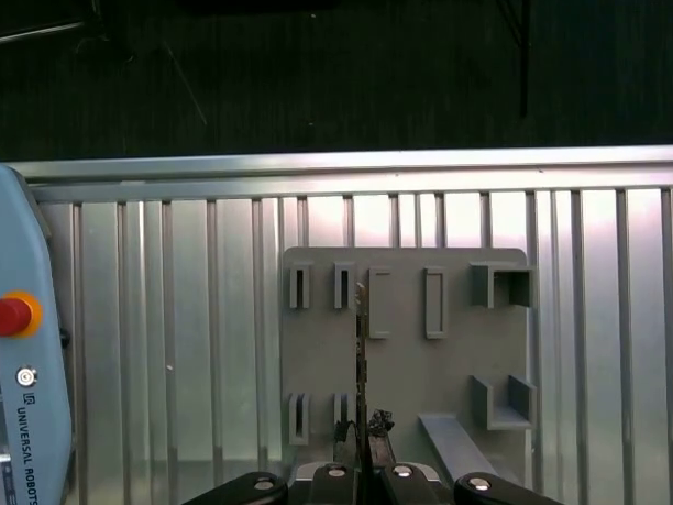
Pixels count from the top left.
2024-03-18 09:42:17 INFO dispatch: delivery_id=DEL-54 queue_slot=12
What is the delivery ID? DEL-54
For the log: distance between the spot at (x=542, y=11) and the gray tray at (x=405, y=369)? 1206mm
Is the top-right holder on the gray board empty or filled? Empty
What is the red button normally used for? Emergency stopping the robot
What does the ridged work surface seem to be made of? It seems to be made of metal, probably aluminum.
